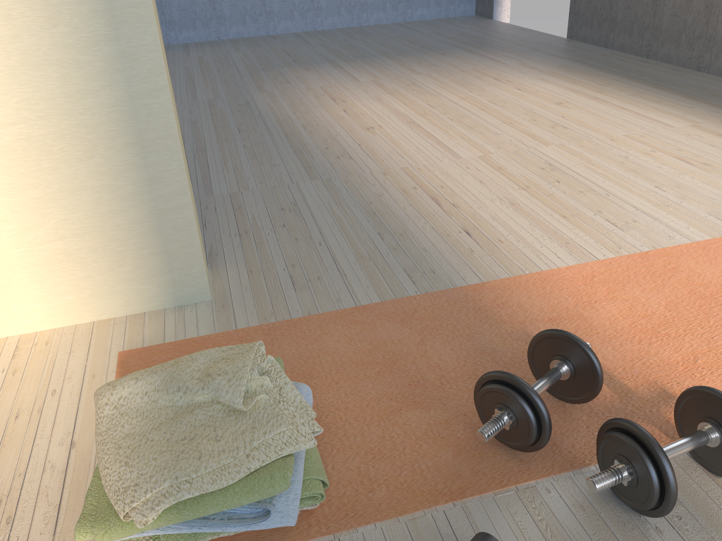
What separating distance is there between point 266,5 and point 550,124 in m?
4.20

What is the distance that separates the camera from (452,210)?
2.32 metres

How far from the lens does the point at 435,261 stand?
1977 mm

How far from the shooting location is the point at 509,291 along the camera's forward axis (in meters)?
1.79

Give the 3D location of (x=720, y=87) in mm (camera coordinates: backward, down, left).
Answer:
(-3646, -1067, -2099)

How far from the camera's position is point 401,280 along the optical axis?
1.88 metres

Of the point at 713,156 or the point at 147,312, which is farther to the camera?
the point at 713,156

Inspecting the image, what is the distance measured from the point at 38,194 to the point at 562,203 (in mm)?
1725

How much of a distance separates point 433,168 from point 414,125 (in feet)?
2.21

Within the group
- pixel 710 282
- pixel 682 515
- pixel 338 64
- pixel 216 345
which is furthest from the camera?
pixel 338 64

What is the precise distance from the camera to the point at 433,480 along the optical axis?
3.94 feet

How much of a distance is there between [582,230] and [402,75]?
2.65 meters

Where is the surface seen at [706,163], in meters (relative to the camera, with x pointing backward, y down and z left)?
(-2.60, -0.45, -1.44)

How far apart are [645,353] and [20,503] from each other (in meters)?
1.40

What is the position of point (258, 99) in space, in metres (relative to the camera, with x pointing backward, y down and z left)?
(-4.02, -1.10, 0.66)

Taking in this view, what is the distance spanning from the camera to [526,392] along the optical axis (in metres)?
1.16

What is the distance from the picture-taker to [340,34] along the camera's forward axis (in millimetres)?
6285

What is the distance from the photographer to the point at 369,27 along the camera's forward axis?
6.60m

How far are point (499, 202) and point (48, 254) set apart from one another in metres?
1.54

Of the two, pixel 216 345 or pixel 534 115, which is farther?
pixel 534 115

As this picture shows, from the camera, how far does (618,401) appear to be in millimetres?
1365

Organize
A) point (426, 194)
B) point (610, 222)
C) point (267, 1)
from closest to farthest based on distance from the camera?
1. point (610, 222)
2. point (426, 194)
3. point (267, 1)

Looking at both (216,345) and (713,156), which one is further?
(713,156)
